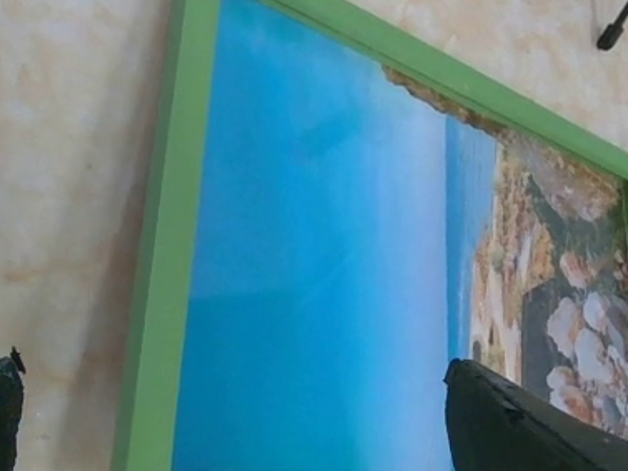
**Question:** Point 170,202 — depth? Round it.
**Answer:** About 37 centimeters.

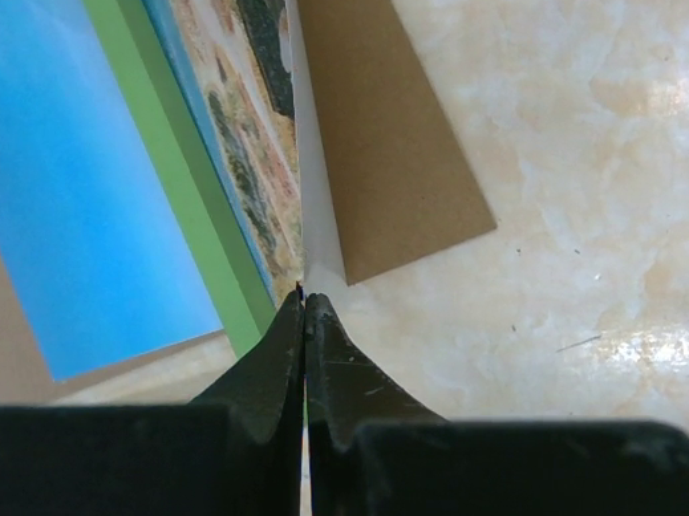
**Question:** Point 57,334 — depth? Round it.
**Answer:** About 39 centimeters.

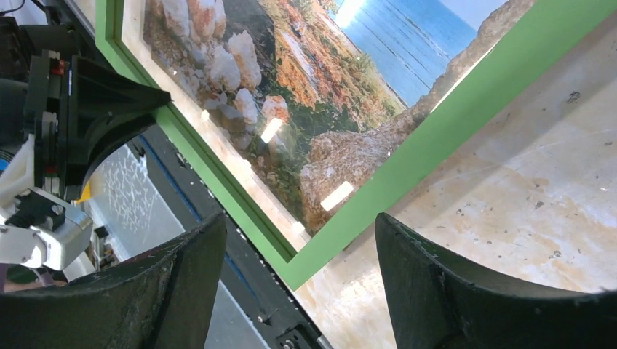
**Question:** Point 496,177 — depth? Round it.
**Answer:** About 17 centimeters.

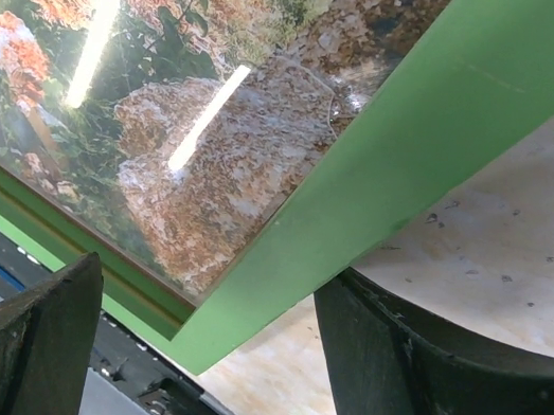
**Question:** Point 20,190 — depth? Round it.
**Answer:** About 20 centimeters.

